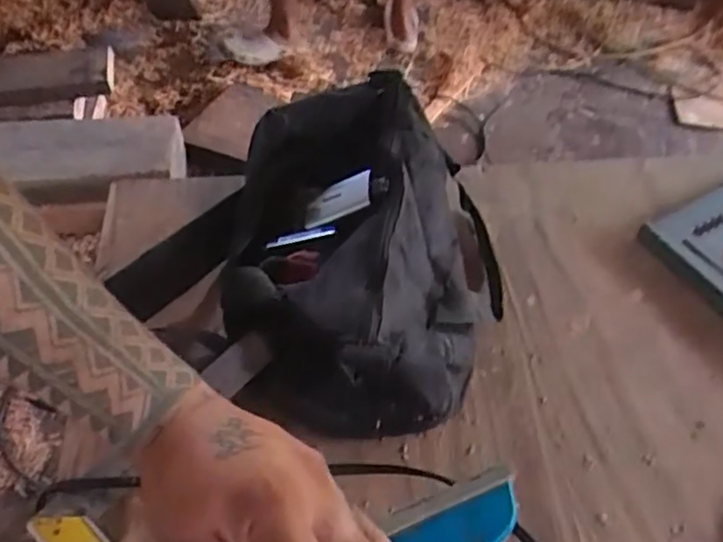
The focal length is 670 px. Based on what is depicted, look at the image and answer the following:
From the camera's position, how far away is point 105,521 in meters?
0.518

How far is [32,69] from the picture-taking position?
170.9 centimetres

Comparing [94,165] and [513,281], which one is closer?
[513,281]

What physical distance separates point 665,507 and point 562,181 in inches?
14.54

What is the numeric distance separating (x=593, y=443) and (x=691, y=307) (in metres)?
0.196

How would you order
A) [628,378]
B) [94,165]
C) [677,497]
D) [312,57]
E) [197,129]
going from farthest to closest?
[312,57], [197,129], [94,165], [628,378], [677,497]

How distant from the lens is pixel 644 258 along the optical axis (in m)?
0.713

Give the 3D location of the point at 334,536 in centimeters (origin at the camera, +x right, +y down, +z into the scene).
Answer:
(-1.3, 13.4, 33.5)

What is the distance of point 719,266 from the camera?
71.2cm

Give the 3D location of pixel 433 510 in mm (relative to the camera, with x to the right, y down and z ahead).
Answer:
(44, 146, 404)

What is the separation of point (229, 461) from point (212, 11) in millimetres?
1990

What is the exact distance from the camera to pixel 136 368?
0.349 metres

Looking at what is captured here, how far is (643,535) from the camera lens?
1.760 ft

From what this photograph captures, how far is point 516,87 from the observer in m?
2.213

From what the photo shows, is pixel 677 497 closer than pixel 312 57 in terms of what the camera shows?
Yes

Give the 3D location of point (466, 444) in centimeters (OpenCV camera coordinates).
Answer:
(9.2, 15.3, 58.5)

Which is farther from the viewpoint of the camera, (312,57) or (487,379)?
(312,57)

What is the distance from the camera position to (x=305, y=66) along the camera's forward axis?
1998 mm

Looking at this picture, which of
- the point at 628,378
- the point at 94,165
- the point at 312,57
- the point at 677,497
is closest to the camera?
the point at 677,497

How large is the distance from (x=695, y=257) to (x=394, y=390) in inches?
15.09

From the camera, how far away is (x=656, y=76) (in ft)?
7.832

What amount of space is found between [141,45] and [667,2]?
1937 mm

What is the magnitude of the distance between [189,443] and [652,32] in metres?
2.679
